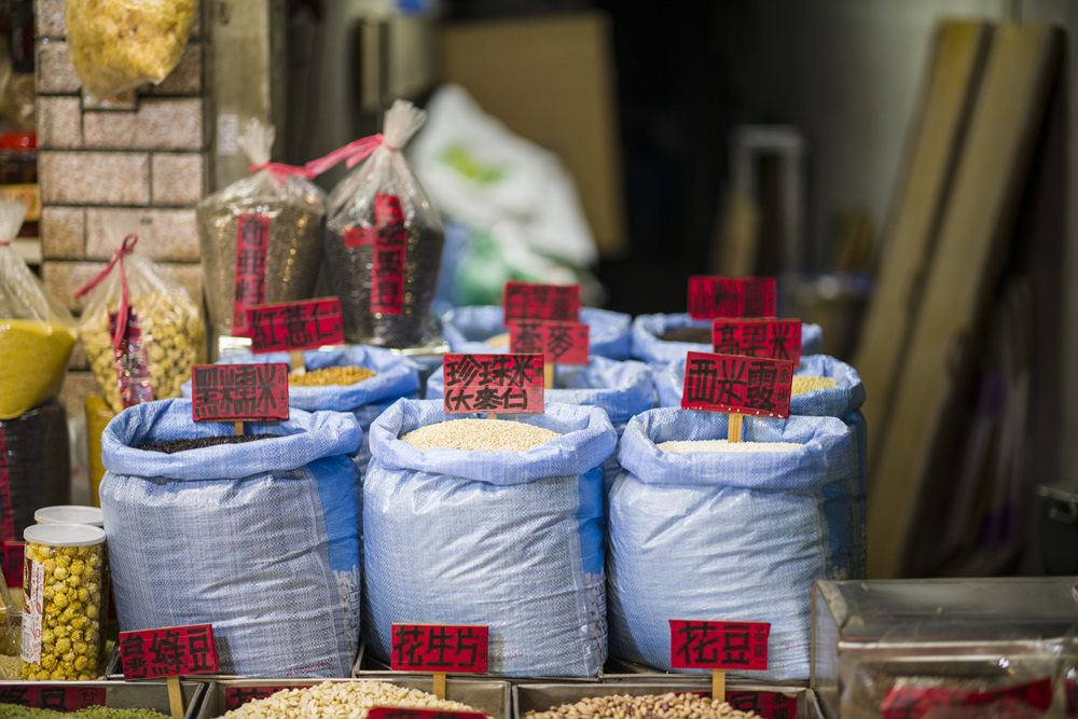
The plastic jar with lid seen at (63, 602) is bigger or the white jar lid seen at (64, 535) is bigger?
The plastic jar with lid.
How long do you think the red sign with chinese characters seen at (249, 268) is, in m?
About 0.23 metres.
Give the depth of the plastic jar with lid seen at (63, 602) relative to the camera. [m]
About 2.17 metres.
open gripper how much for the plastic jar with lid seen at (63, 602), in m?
About 0.12 metres.
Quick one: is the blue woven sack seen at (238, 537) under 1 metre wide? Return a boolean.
True
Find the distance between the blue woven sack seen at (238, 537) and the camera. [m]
About 2.14 metres.
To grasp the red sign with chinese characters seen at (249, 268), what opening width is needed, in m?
About 0.05 metres.
